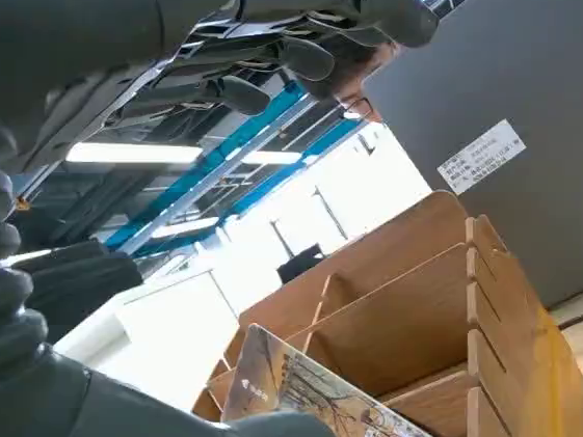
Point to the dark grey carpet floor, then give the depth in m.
I don't see the dark grey carpet floor anywhere in the frame.
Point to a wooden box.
column 423, row 319
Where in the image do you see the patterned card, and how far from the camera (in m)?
column 329, row 408, 0.167 meters
